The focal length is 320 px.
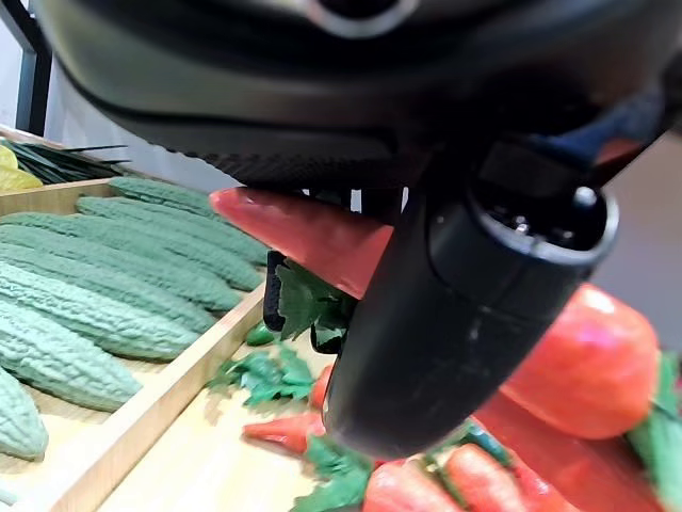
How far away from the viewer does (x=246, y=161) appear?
0.07m

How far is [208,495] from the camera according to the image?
218 mm

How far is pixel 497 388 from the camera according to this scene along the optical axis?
64 millimetres

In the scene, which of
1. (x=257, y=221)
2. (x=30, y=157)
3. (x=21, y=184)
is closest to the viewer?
(x=257, y=221)

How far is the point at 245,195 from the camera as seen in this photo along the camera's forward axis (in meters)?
0.10

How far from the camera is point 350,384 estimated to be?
7.7 cm

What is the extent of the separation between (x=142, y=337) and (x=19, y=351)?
0.260ft

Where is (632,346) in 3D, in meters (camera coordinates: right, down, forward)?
(0.063, 0.018, 0.074)

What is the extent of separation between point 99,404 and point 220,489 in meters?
0.11

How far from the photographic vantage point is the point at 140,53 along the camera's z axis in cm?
4.3

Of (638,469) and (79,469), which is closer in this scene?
(638,469)

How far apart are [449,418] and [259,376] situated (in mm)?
271

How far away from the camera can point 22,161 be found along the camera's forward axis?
552 mm

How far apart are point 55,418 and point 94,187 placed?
0.45 meters

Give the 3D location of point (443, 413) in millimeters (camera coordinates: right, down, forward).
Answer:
(18, 30, 68)

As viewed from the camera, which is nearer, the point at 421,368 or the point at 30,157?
the point at 421,368

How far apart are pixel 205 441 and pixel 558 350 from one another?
0.866 feet

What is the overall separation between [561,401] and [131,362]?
32.5cm

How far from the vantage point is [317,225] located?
93 mm

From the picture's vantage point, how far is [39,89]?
2.391 ft

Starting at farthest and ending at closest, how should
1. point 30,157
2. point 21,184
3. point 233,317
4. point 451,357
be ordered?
point 30,157 → point 21,184 → point 233,317 → point 451,357

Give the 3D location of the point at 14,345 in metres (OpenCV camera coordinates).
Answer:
(-0.258, 0.057, 0.240)

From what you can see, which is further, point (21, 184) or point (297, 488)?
point (21, 184)
